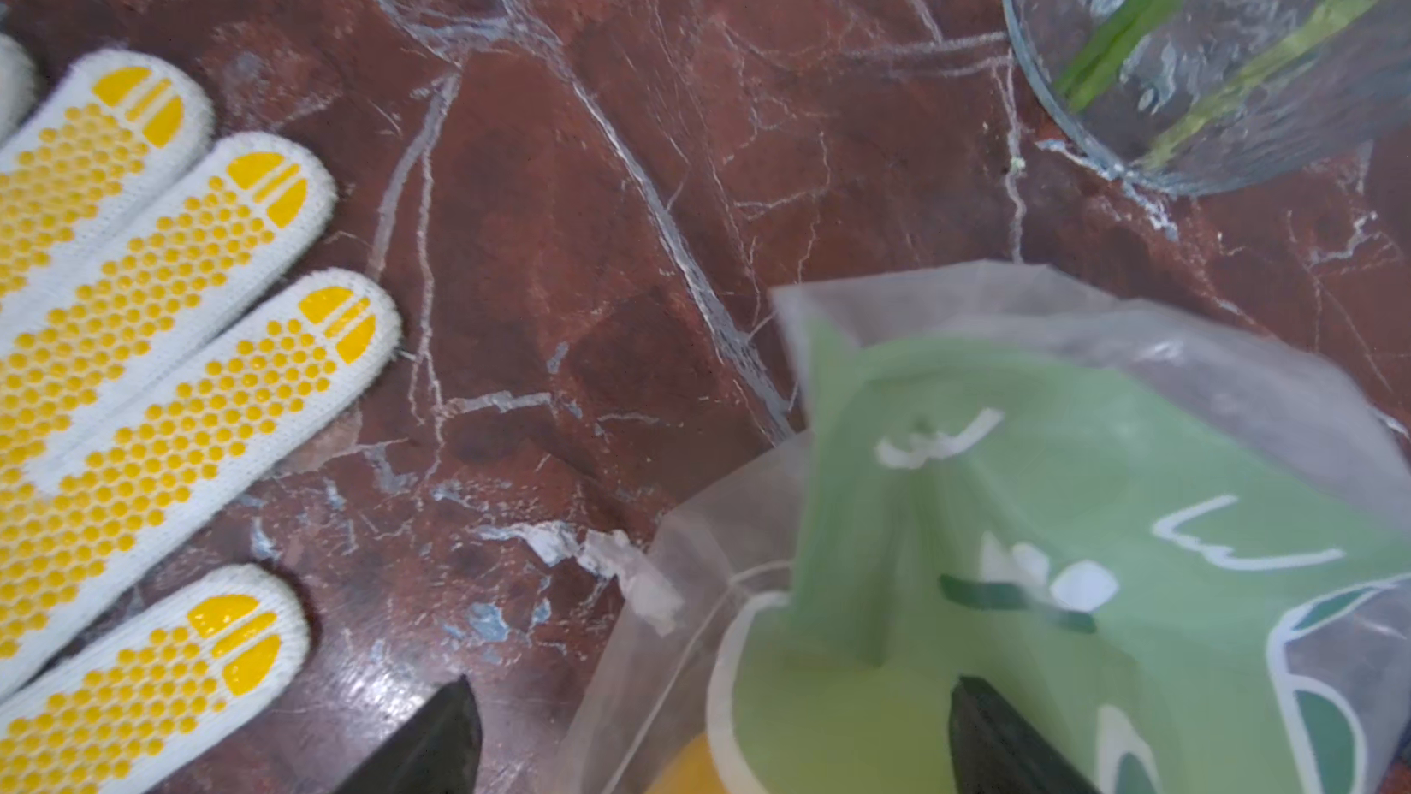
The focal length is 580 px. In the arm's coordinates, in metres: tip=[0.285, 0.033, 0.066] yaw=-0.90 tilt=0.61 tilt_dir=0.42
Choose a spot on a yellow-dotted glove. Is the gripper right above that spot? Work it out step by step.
Yellow-dotted glove: at (80, 427)
Where the gripper would land: (677, 615)
Offset right in the picture ≈ -0.135 m
Offset up in the picture ≈ 0.045 m
Picture right, in the arm's axes = (cos(yaw), sin(yaw)) = (cos(-0.90), sin(-0.90)) = (0.622, -0.783)
Picture up, in the arm's axes = (-sin(yaw), cos(yaw)) = (0.783, 0.622)
Move = offset right × picture right + offset up × picture up = -0.135 × (0.622, -0.783) + 0.045 × (0.783, 0.622) = (-0.049, 0.134) m
Goal = tip + move = (0.285, 0.033) + (-0.049, 0.134) = (0.236, 0.167) m
Length of the move = √((-0.049)² + 0.134²) = 0.143 m
Lined up (within 0.02 m)? 0.143 ≥ 0.02, so no
